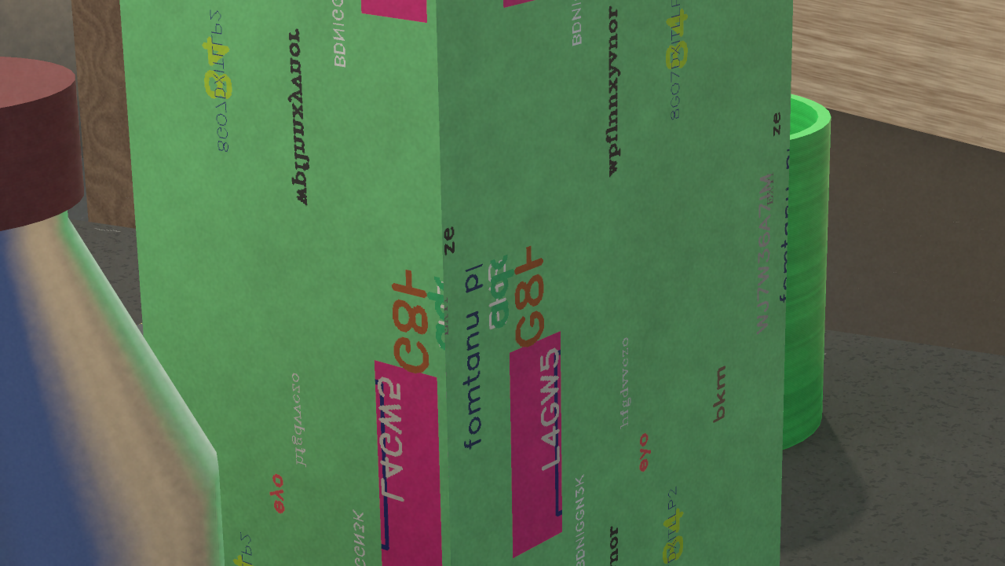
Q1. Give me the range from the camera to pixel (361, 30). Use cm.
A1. Somewhere near 31.1 cm.

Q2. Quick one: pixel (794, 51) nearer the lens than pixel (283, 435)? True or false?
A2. False.

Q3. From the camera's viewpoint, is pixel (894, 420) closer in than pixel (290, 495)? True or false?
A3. False.

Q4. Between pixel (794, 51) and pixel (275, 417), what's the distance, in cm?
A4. I'd say 344.5 cm.

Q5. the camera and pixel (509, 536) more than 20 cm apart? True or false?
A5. True.

